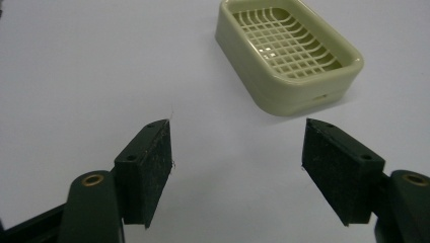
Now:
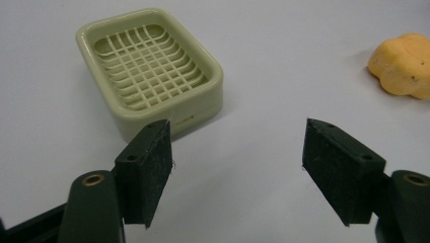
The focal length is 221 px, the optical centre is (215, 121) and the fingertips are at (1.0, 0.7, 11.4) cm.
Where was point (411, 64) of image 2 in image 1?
out of view
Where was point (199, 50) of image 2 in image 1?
[335, 35]
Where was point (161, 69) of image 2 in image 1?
[292, 49]
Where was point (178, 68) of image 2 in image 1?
[308, 50]
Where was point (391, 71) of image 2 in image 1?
out of view
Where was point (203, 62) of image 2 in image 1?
[339, 48]
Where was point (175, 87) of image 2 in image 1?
[308, 67]
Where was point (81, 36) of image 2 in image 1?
[224, 8]
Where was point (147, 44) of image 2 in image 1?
[274, 24]
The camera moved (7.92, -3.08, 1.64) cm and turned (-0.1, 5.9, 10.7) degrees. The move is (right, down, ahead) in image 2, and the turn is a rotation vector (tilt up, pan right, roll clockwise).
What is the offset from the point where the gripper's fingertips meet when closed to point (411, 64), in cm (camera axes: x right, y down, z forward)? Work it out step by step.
In image 1: out of view, so can't triangulate
Estimated depth ≈ 18.1 cm
Right of the camera ≈ 16.2 cm
Down from the camera ≈ -4.8 cm
From the fingertips = (right, down, depth) - fingertips = (16.2, -4.8, 18.1) - (1.0, 0.7, 11.4) = (15.2, -5.5, 6.7) cm
Between the fingers? no
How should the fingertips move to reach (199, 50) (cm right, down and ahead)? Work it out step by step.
In image 1: (335, 35)
Lens distortion: small
Without the rotation = (335, 35) rotated by (0.1, -5.9, -10.7) degrees = (290, 21)
Disparity in x = 290 - 199 = 91 px
Pixels from centre = 290 - 215 = 75 px
Depth = (focal length · move right - pixels from centre · move ahead) / disparity = (221 · 7.92 - 75 · 1.64) / 91 = (1750.32 - 123) / 91 = 1627.32 / 91 = 17.9 cm
Right of the camera = (x - centre x) · depth / focal length = (199 - 215) · 17.9 / 221 = -1.3 cm
Down from the camera = (y - centre y) · depth / focal length = (50 - 121) · 17.9 / 221 = -5.8 cm
From the fingertips = (right, down, depth) - fingertips = (-1.3, -5.8, 17.9) - (1.0, 0.7, 11.4) = (-2.3, -6.5, 6.5) cm
Between the fingers? no
